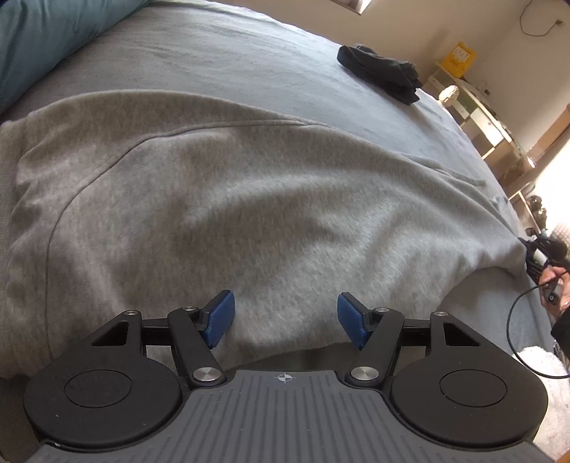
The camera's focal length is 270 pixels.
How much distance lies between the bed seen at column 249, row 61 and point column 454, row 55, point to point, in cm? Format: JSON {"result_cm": 173.8}
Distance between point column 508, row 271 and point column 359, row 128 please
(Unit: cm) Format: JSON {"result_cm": 40.7}
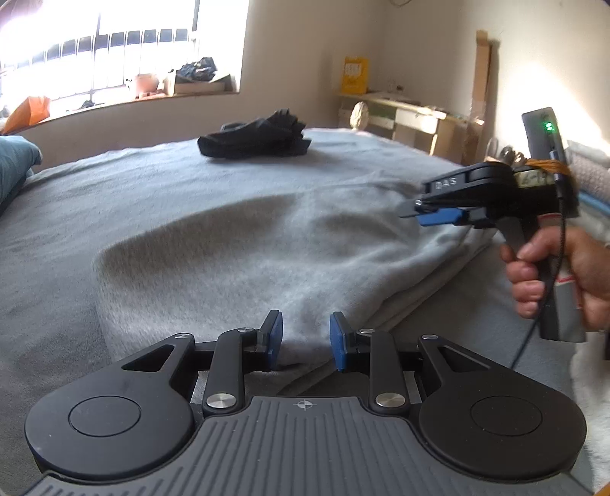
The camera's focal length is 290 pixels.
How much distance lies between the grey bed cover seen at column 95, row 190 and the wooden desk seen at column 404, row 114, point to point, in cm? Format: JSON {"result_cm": 161.8}
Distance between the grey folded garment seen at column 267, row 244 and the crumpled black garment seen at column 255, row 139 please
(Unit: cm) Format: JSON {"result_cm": 41.7}
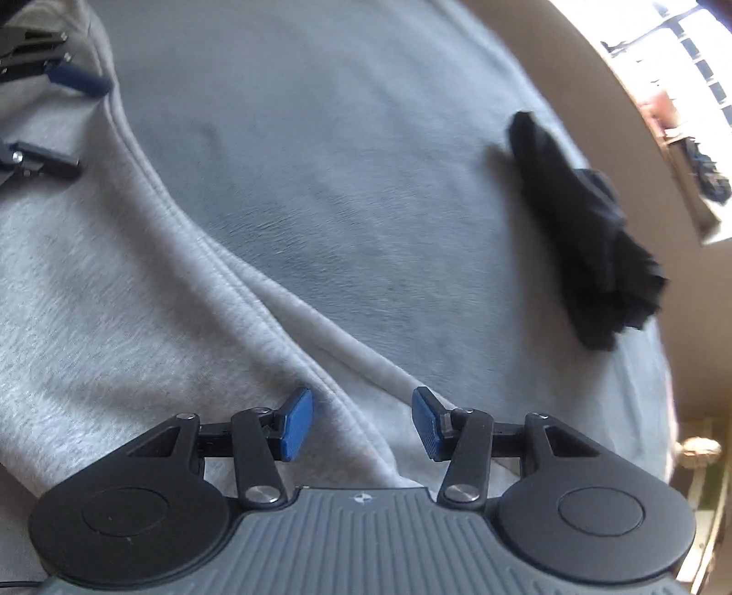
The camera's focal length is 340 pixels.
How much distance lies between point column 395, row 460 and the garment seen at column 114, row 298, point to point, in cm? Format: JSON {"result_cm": 16.6}
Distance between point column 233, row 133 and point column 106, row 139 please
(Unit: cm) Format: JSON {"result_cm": 7.6}
